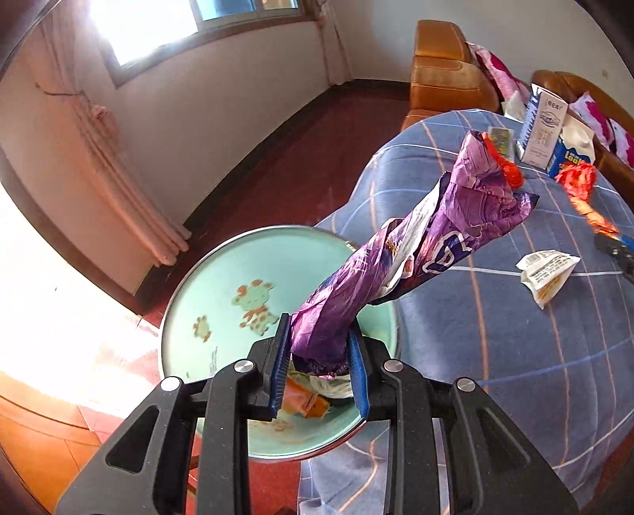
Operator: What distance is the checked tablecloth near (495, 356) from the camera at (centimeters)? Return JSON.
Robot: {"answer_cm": 13.0}
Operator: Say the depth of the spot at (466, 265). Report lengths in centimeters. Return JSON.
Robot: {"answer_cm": 17.7}
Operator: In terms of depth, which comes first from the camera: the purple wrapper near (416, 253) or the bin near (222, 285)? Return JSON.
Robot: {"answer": "purple wrapper"}
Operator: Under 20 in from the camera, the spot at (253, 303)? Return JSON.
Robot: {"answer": true}
